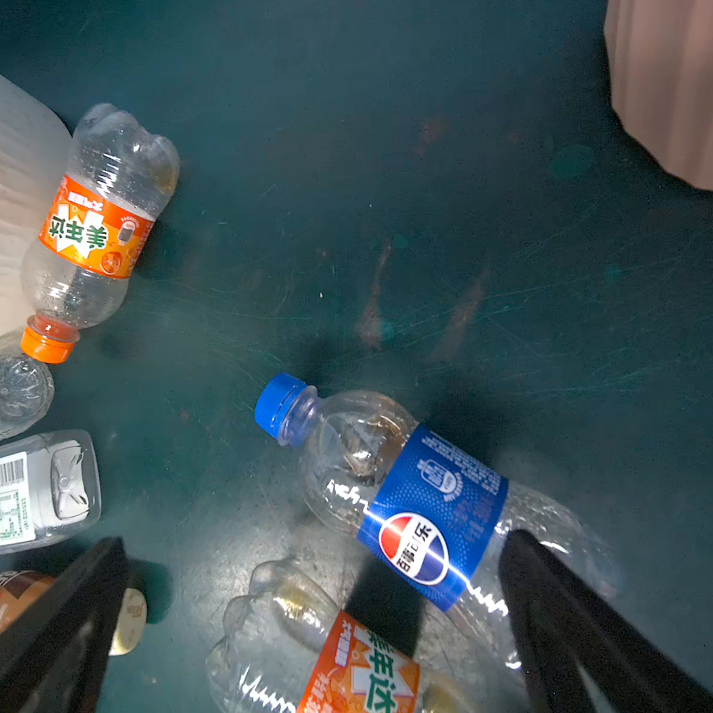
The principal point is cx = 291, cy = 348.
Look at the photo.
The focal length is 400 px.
Prompt: Determine the vector, in cm, from the camera's origin to the blue-labelled bottle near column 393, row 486, with components along x right, y down, z forward.
Response: 3.8, 6.0, 16.0

Prompt: Work out the vector from the gripper's fingertips to the orange label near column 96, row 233, giving x, y, z in cm along the camera axes x right, y down, z forward.
Response: -11.9, -10.2, 14.4

